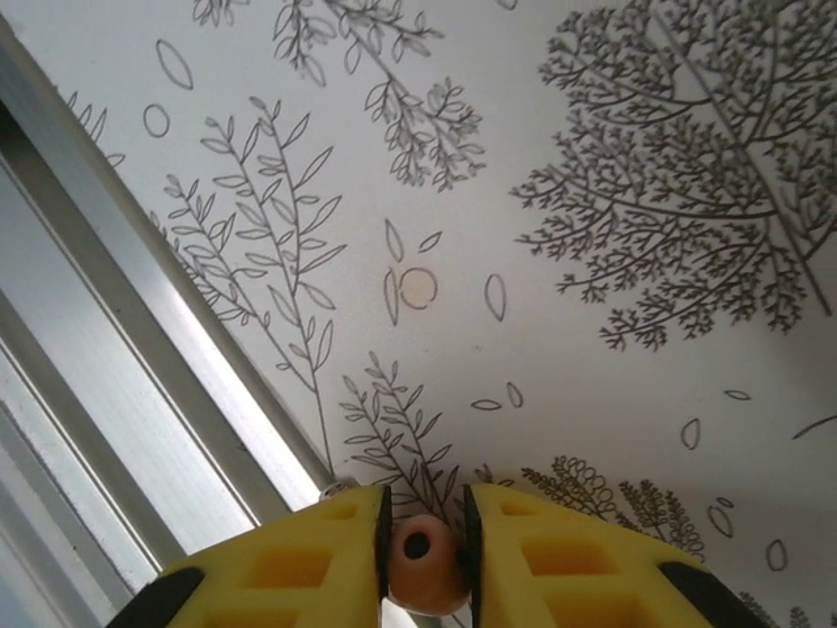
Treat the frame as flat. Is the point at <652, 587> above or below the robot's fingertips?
below

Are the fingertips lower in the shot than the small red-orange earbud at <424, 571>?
no

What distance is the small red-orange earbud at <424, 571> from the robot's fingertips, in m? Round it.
0.01

